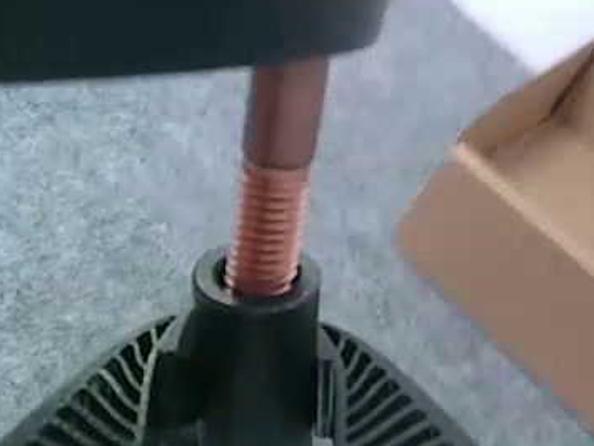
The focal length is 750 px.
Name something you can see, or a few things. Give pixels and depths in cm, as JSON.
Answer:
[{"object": "black sleeve", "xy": [252, 364], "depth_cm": 11.4}]

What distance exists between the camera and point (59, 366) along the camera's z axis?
0.275 m

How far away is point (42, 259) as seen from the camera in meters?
0.298

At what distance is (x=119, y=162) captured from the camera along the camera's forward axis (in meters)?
0.339

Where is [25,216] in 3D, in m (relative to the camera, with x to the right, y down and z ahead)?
(-0.110, -0.003, 0.308)

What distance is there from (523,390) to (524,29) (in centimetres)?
28.0

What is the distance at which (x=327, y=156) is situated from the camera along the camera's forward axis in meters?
0.385

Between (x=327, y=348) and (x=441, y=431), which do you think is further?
(x=327, y=348)

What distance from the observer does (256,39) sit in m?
0.070

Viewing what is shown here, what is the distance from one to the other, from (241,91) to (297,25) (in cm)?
32.5

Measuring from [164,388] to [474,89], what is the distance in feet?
1.272

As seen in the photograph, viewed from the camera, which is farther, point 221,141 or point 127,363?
point 221,141

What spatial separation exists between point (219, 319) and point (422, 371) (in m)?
0.228

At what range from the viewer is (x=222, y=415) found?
12.2cm

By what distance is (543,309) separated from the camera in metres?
0.326

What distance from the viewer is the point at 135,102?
365 millimetres

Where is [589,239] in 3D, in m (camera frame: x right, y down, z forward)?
(0.159, 0.009, 0.408)

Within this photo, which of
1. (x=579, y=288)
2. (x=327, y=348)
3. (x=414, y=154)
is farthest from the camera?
(x=414, y=154)
